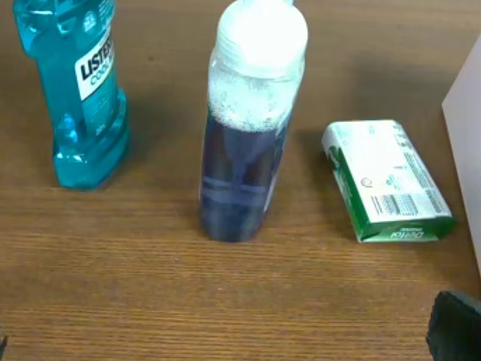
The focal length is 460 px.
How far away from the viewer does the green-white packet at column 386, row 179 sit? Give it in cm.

28 cm

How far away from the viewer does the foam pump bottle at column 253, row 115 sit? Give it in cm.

20 cm

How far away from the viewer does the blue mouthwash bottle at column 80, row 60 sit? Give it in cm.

23 cm

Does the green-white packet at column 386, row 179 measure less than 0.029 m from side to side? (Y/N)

N

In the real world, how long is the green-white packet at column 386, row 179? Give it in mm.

87 mm

